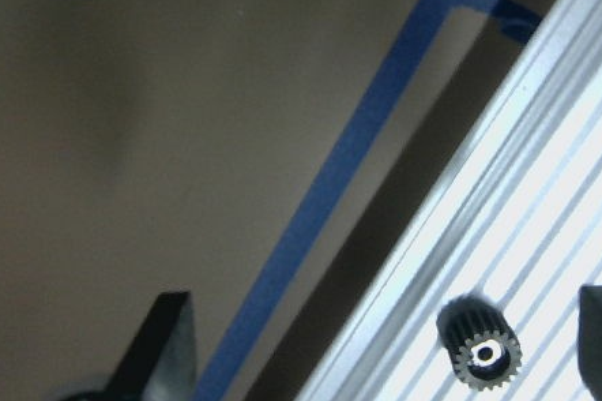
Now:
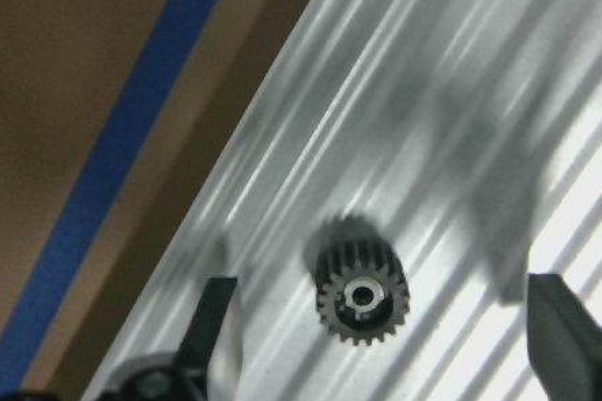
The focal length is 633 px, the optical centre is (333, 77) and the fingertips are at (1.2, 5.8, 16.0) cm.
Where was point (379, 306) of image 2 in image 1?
[498, 361]
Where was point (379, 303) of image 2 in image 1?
[498, 359]
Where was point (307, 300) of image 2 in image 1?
[437, 355]
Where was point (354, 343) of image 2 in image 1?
[479, 389]
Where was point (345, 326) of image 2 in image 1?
[474, 377]
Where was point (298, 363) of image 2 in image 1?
out of view
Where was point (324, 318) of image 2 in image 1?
[458, 372]
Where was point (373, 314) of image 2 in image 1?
[494, 367]
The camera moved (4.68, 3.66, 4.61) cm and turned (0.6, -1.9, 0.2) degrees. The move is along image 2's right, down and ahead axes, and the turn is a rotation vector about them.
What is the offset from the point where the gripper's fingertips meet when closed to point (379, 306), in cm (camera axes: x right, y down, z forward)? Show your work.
In image 1: (498, 361)
Lens distortion: small
With the camera's turn undone = (498, 361) rotated by (-0.6, 1.9, -0.2) degrees = (522, 371)
Shift in x = 522 − 379 = 143 px
Pixels from centre = 522 − 333 = 189 px
Depth = (focal length × move right − pixels from centre × move ahead) / shift = (633 × 4.68 − 189 × 4.61) / 143 = (2962.44 − 871.29) / 143 = 2091.15 / 143 = 14.6 cm
Right of the camera = (x − centre x) × depth / focal length = (379 − 333) × 14.6 / 633 = 1.1 cm
Down from the camera = (y − centre y) × depth / focal length = (306 − 77) × 14.6 / 633 = 5.3 cm
Offset = (right, down, depth) − fingertips = (1.1, 5.3, 14.6) − (1.2, 5.8, 16.0) = (-0.1, -0.5, -1.4) cm
Between the fingers? yes
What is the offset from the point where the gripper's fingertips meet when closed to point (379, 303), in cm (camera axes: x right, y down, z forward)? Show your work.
In image 1: (498, 359)
Lens distortion: small
With the camera's turn undone = (498, 359) rotated by (-0.6, 1.9, -0.2) degrees = (522, 369)
Shift in x = 522 − 379 = 143 px
Pixels from centre = 522 − 333 = 189 px
Depth = (focal length × move right − pixels from centre × move ahead) / shift = (633 × 4.68 − 189 × 4.61) / 143 = (2962.44 − 871.29) / 143 = 2091.15 / 143 = 14.6 cm
Right of the camera = (x − centre x) × depth / focal length = (379 − 333) × 14.6 / 633 = 1.1 cm
Down from the camera = (y − centre y) × depth / focal length = (303 − 77) × 14.6 / 633 = 5.2 cm
Offset = (right, down, depth) − fingertips = (1.1, 5.2, 14.6) − (1.2, 5.8, 16.0) = (-0.1, -0.6, -1.4) cm
Between the fingers? yes
